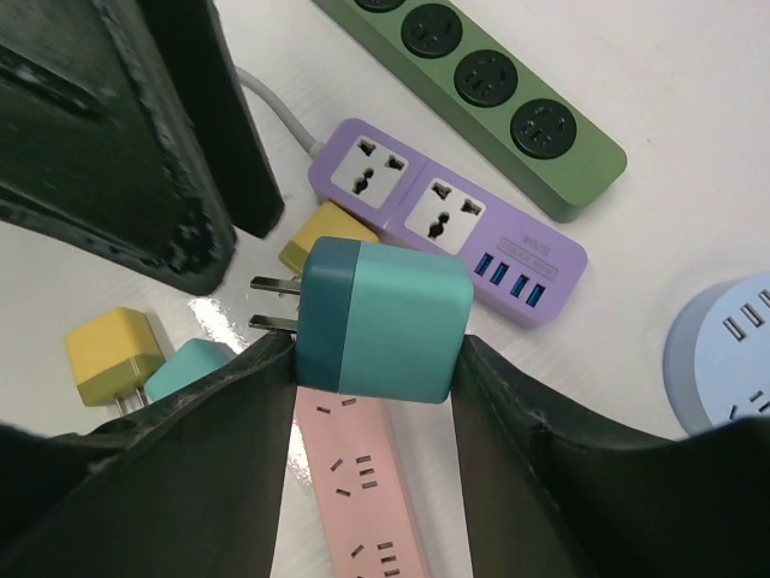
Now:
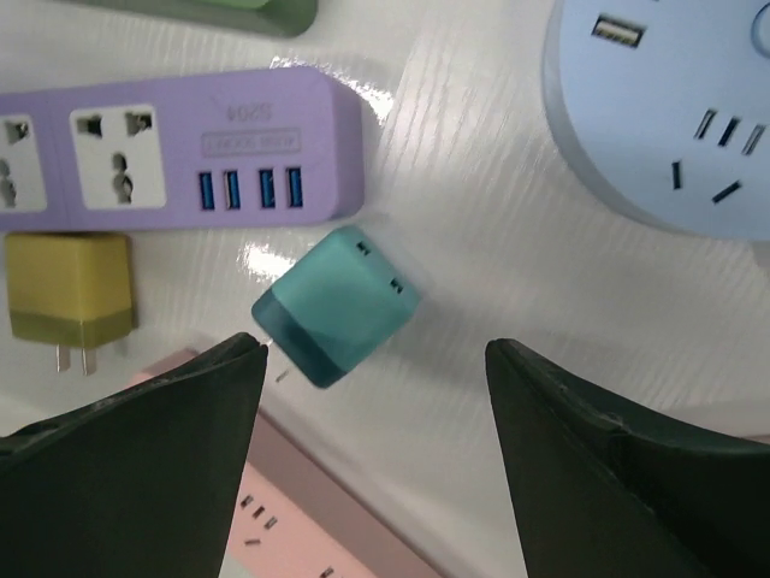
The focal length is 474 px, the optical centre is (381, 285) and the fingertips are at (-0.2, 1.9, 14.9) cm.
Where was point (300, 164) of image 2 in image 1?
[546, 286]
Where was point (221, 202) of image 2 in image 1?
[489, 276]
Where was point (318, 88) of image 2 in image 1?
[580, 260]
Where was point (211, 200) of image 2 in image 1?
[482, 270]
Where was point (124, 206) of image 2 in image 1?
[429, 239]
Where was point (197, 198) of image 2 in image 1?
[476, 264]
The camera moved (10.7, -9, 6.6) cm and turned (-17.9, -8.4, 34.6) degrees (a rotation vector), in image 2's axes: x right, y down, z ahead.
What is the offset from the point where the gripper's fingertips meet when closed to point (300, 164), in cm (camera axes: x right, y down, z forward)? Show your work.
In image 1: (546, 286)
Lens distortion: small
With the camera's turn undone = (546, 286) rotated by (17.9, 8.4, -34.6) degrees = (561, 3)
Parallax in x = 561 - 300 = 261 px
Pixels from centre = 561 - 381 = 180 px
Depth = (focal length * move right - pixels from centre * move ahead) / parallax = (474 * 10.7 - 180 * 6.6) / 261 = (5071.8 - 1188) / 261 = 3883.8 / 261 = 14.9 cm
Right of the camera = (x - centre x) * depth / focal length = (300 - 381) * 14.9 / 474 = -2.5 cm
Down from the camera = (y - centre y) * depth / focal length = (164 - 285) * 14.9 / 474 = -3.8 cm
Offset = (right, down, depth) - fingertips = (-2.5, -3.8, 14.9) - (-0.2, 1.9, 14.9) = (-2.3, -5.7, 0.0) cm
If I closed now, would that point be between the fingertips? no
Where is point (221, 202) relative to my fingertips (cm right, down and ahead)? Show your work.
In image 1: (489, 276)
Lens distortion: small
With the camera's turn undone = (489, 276) rotated by (17.9, 8.4, -34.6) degrees = (498, 35)
Parallax in x = 498 - 221 = 277 px
Pixels from centre = 498 - 381 = 117 px
Depth = (focal length * move right - pixels from centre * move ahead) / parallax = (474 * 10.7 - 117 * 6.6) / 277 = (5071.8 - 772.2) / 277 = 4299.6 / 277 = 15.5 cm
Right of the camera = (x - centre x) * depth / focal length = (221 - 381) * 15.5 / 474 = -5.2 cm
Down from the camera = (y - centre y) * depth / focal length = (202 - 285) * 15.5 / 474 = -2.7 cm
Offset = (right, down, depth) - fingertips = (-5.2, -2.7, 15.5) - (-0.2, 1.9, 14.9) = (-5.0, -4.6, 0.6) cm
If I closed now, would that point be between the fingertips? no
